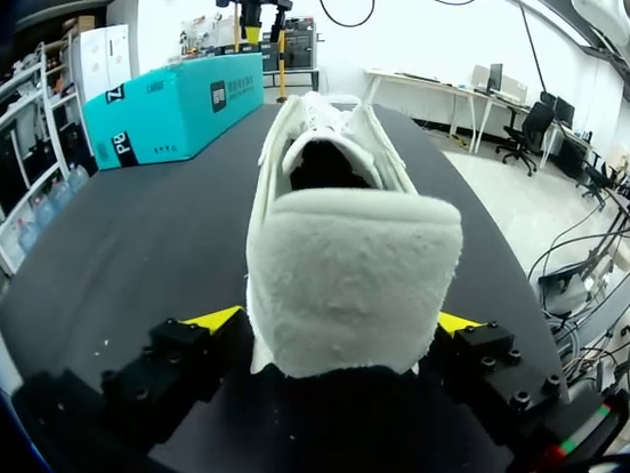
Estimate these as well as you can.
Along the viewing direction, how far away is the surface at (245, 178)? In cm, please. 27.7 cm
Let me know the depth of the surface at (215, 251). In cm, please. 18.9 cm
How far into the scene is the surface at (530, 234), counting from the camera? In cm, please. 127.3 cm
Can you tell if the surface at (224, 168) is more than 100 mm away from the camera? yes
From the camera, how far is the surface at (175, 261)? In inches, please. 7.1 in
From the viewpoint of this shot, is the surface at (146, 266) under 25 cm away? yes
